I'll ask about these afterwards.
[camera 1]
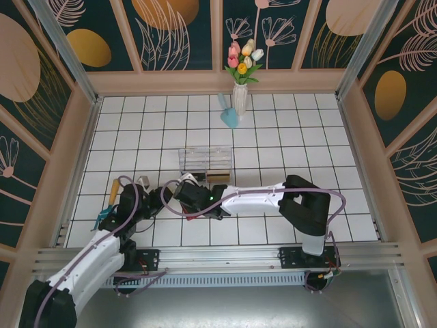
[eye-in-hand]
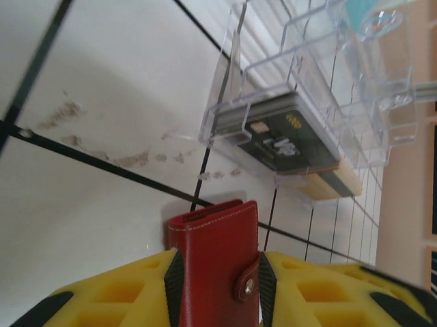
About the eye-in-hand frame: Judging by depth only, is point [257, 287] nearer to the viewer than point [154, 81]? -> No.
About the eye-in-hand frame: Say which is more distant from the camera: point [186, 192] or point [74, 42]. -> point [186, 192]
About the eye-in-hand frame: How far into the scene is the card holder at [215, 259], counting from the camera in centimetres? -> 15.4
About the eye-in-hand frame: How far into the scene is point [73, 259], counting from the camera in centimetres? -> 11.0
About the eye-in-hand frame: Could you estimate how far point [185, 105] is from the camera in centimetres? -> 15.6
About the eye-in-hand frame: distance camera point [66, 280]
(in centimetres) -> 10.8
